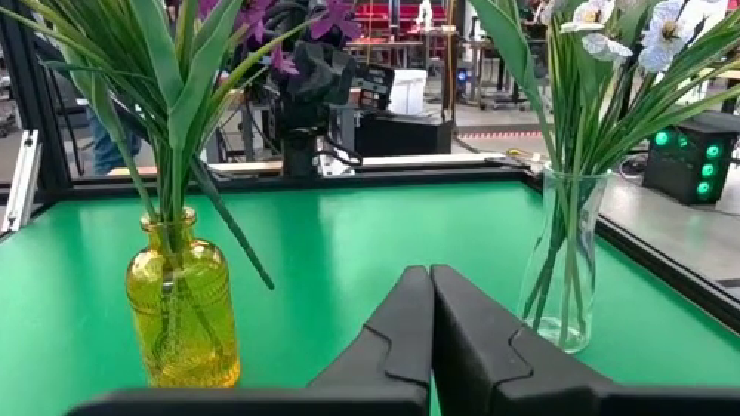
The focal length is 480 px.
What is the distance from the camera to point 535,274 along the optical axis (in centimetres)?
39.2

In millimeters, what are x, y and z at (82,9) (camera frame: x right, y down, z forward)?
(-151, -104, 251)

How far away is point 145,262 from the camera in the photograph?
0.319 meters

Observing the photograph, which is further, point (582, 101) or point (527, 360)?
point (582, 101)

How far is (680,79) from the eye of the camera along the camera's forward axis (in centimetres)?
30.3

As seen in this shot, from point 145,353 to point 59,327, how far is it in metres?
0.178

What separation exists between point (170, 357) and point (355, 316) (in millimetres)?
184

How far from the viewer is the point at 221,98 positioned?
0.299 m

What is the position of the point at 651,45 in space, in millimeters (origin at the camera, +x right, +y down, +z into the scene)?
(169, -98, 285)

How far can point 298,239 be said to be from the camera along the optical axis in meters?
0.627

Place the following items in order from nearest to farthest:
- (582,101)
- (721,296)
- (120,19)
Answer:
(120,19) < (582,101) < (721,296)

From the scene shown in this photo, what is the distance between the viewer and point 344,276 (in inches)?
21.21

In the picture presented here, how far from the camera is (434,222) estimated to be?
682 mm

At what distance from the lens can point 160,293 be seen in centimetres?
31.2

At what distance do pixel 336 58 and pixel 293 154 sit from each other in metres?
0.240

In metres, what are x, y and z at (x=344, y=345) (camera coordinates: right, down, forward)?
(-0.023, 0.121, 0.418)

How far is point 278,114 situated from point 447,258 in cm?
34.5

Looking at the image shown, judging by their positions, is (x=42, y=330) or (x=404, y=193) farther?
(x=404, y=193)

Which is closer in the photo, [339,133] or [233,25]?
[233,25]

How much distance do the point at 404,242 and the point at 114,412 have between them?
1.946 ft

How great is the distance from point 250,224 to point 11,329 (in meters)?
0.301

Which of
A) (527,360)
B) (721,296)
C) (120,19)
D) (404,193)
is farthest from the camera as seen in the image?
(404,193)

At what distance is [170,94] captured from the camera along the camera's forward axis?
0.273m
